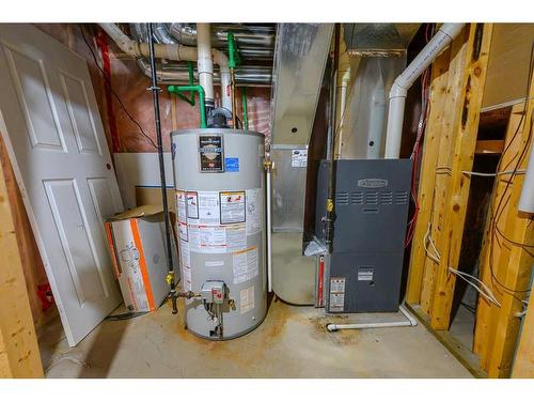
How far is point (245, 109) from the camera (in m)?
2.066
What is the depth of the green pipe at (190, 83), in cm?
189.7
